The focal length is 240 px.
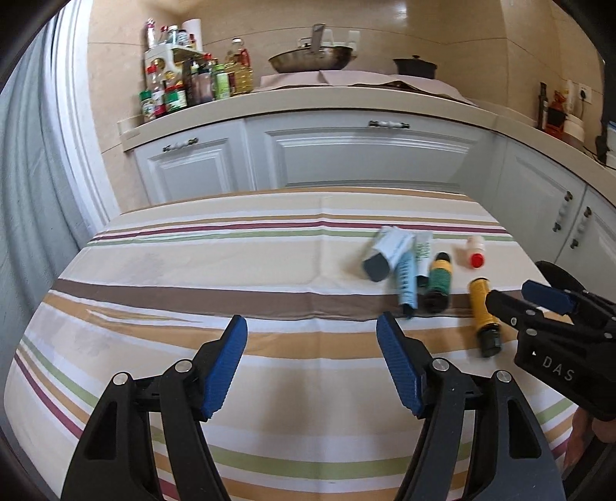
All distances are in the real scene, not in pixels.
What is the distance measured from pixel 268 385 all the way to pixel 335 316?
7.7 cm

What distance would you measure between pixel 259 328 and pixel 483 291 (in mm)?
197

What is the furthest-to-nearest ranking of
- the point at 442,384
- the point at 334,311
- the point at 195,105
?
1. the point at 195,105
2. the point at 334,311
3. the point at 442,384

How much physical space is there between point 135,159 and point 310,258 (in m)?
0.722

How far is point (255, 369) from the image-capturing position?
154 mm

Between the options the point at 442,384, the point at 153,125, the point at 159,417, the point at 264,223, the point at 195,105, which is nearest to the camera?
the point at 442,384

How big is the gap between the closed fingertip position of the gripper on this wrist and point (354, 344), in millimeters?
56

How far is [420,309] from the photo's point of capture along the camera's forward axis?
18.5 cm

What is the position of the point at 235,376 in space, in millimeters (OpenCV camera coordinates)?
(-54, 85, 149)

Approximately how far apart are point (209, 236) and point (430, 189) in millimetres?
693

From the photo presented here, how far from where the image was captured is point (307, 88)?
481 mm

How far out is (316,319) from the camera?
18.7cm

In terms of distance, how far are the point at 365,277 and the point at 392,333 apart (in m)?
0.125

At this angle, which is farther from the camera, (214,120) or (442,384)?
(214,120)

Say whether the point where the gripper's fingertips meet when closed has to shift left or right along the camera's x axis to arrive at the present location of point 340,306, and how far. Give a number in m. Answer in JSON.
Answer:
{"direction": "right", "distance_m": 0.025}

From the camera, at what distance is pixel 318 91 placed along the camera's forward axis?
487 mm

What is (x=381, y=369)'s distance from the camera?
0.489 feet

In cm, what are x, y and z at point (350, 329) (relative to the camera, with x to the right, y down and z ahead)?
(3.1, 5.5, 17.7)

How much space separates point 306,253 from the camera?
25.4cm

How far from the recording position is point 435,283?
0.180 meters

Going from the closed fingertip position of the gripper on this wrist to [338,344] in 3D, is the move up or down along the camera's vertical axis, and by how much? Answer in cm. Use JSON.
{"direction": "down", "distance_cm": 2.9}

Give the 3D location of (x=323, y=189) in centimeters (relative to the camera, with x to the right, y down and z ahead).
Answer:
(2.0, -11.7, 38.7)

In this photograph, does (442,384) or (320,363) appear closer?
(442,384)

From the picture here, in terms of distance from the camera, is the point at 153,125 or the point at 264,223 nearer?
the point at 264,223

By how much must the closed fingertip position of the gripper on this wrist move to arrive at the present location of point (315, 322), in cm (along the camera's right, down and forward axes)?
(0.4, 1.6, 5.4)

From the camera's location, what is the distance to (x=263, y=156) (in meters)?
0.617

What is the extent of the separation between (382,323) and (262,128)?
61.4cm
